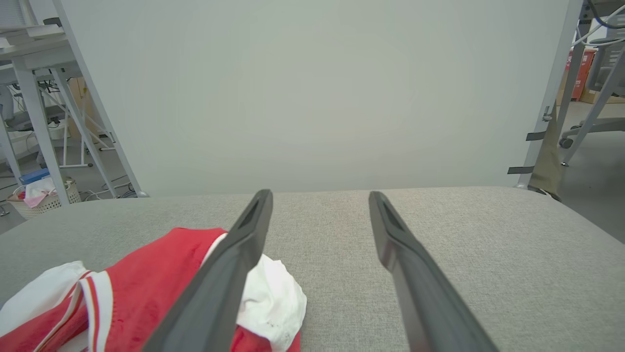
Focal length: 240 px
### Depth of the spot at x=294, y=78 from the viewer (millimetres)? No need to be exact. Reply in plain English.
Approximately 592 millimetres.

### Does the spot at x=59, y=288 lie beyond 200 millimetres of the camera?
Yes.

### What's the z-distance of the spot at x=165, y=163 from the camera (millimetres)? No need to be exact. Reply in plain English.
The spot at x=165, y=163 sits about 763 millimetres away.

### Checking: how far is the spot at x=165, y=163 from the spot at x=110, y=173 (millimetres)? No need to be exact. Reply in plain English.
1481 millimetres or so.

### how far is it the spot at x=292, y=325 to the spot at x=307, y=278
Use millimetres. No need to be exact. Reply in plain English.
~89 millimetres

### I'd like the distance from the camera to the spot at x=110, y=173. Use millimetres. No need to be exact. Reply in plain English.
It's 1790 millimetres away.

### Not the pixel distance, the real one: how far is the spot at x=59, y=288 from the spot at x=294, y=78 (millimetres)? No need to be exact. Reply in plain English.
Straight line: 556 millimetres.

